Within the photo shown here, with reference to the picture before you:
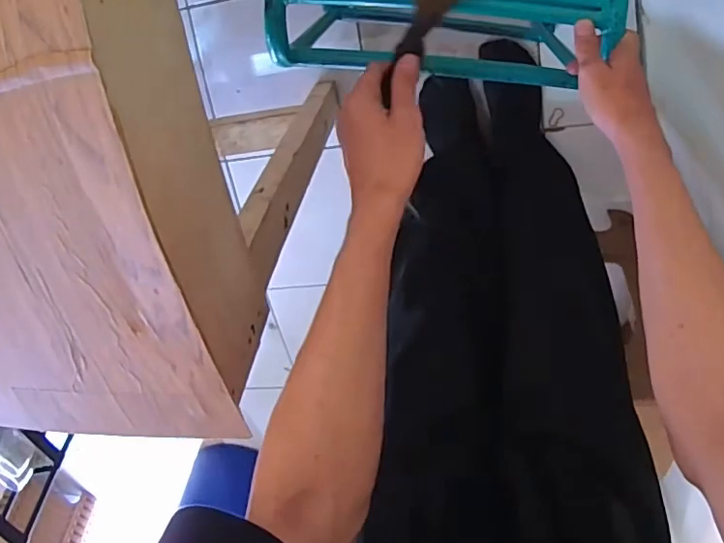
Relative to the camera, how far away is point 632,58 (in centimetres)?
45.7

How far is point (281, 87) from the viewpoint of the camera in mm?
982

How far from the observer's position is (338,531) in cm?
36.0

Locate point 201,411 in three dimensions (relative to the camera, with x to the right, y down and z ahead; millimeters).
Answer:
(-131, 112, 456)

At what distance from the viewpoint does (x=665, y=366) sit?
1.101ft

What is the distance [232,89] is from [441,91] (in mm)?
372

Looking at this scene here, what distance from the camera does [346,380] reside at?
0.40 metres

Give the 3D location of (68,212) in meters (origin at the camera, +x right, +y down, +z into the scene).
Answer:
(-0.199, -0.034, 0.364)

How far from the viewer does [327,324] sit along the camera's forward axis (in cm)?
42.0

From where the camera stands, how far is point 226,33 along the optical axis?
0.95 metres

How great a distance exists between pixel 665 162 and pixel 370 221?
22.8 centimetres

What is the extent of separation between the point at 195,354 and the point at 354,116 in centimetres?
22.6

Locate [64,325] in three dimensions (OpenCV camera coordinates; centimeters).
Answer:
(-23.5, 4.6, 42.5)

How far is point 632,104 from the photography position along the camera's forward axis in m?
0.43

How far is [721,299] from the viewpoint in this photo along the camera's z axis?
323 millimetres
